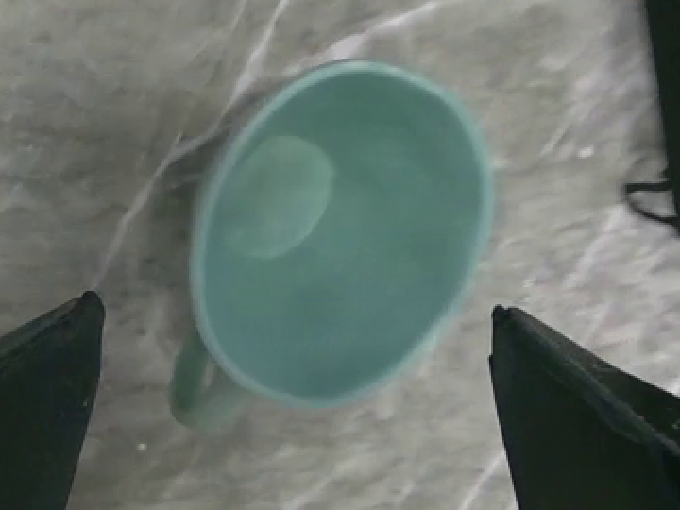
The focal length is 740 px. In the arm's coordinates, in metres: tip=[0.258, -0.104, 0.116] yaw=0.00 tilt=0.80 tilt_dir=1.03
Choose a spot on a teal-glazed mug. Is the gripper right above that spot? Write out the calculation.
Teal-glazed mug: at (346, 208)
Going straight down, the gripper lands at: (208, 258)
Offset right in the picture ≈ 0.059 m
Offset up in the picture ≈ 0.003 m
Picture right, in the arm's axes = (cos(yaw), sin(yaw)) = (cos(0.00), sin(0.00)) = (1.000, 0.000)
Picture up, in the arm's axes = (-sin(yaw), cos(yaw)) = (0.000, 1.000)
Move = offset right * picture right + offset up * picture up = 0.059 * (1.000, 0.000) + 0.003 * (0.000, 1.000) = (0.059, 0.003) m
Goal = tip + move = (0.258, -0.104) + (0.059, 0.003) = (0.317, -0.101) m
Distance to move = sqrt(0.059^2 + 0.003^2) = 0.059 m
Lined up (within 0.02 m)? 0.059 >= 0.02, so no
